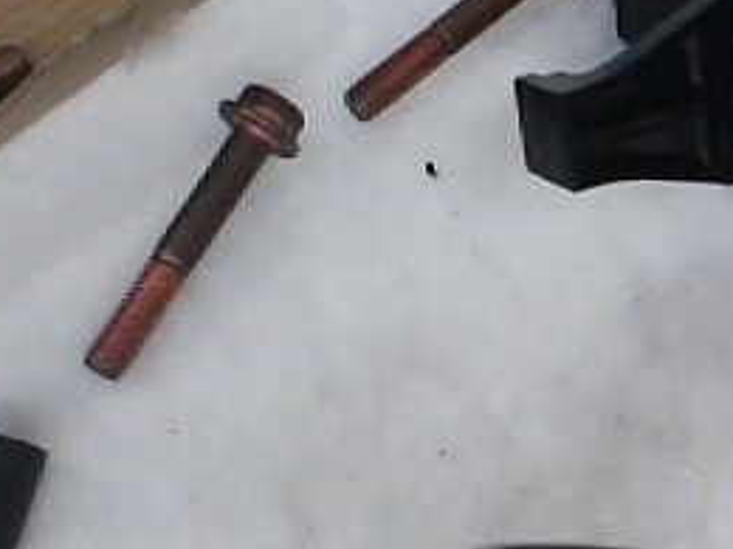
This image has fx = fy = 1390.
range to the surface at (517, 12): 14.0 inches
the surface at (610, 274) camera distance: 13.5 inches
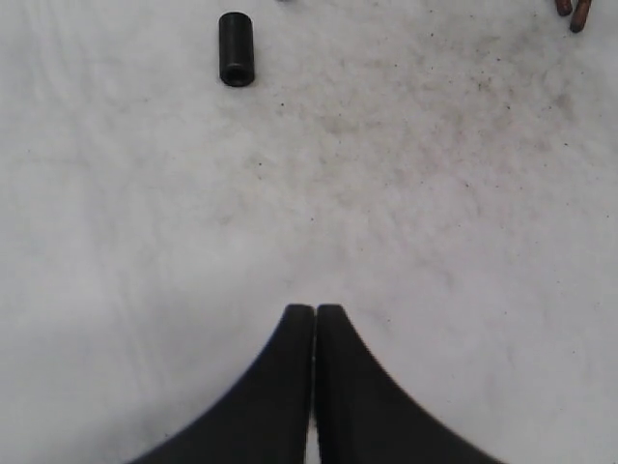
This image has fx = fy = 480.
range to the surface at (205, 59): 9.8 inches
the surface at (265, 289) camera distance: 8.4 inches
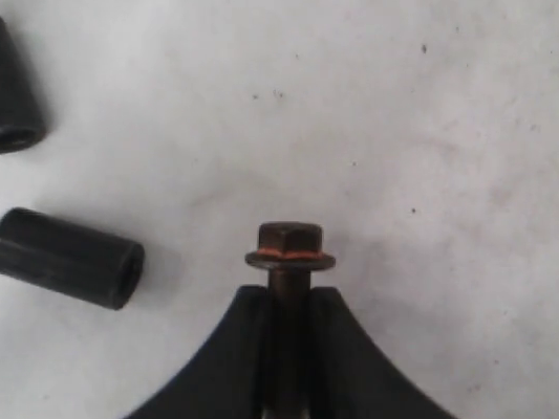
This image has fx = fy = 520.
range to the surface at (468, 174): 5.6 inches
the surface at (175, 413) camera distance: 2.7 inches
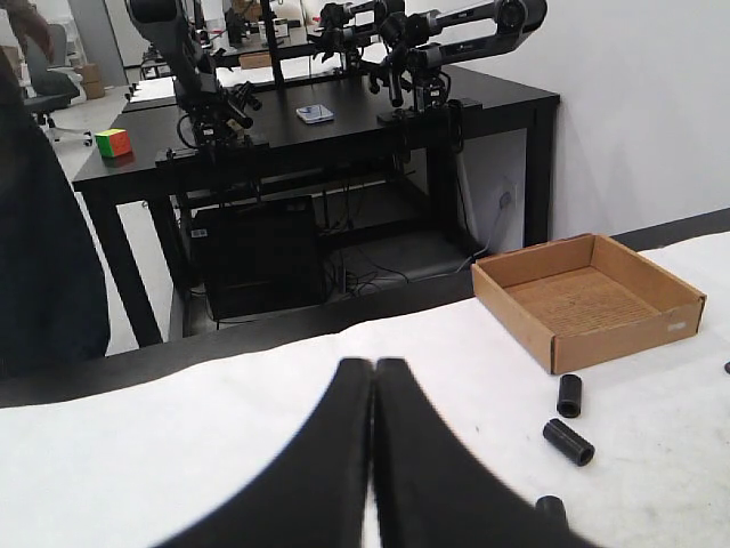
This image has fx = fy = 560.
range to the surface at (706, 482): 14.8 inches
the surface at (161, 505) camera distance: 16.1 inches
